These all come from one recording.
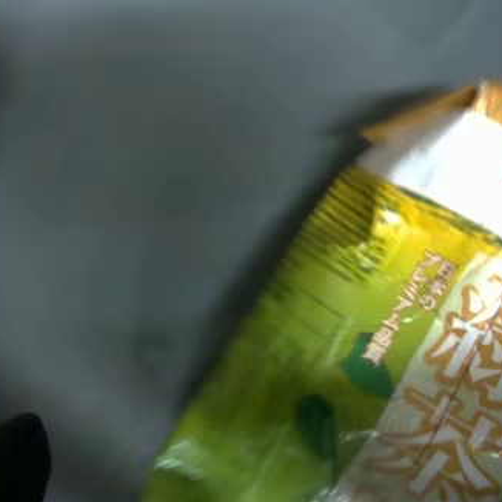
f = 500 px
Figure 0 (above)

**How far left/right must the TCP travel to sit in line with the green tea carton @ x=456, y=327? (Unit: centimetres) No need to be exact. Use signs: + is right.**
3

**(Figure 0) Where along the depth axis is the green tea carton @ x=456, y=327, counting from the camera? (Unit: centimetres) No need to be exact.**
9

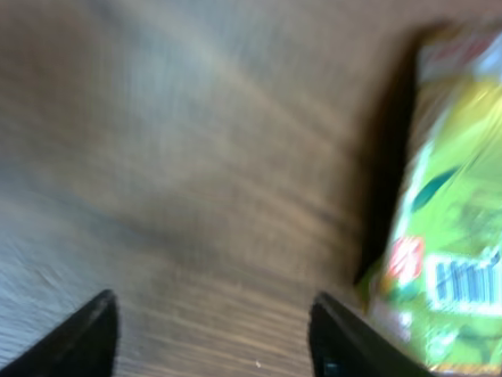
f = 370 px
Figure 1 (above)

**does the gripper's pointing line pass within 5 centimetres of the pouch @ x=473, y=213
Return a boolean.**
false

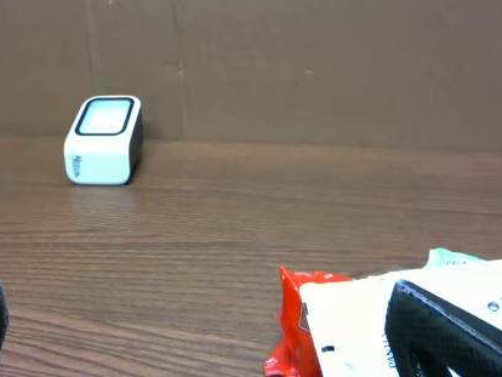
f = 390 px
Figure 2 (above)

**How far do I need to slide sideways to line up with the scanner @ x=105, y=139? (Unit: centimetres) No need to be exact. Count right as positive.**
-12

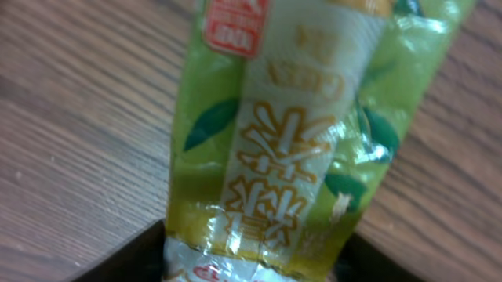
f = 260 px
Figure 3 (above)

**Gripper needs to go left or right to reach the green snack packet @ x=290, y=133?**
right

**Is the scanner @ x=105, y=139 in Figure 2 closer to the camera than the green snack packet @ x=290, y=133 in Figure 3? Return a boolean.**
false

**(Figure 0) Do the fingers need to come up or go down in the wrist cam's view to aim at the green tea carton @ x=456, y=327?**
up

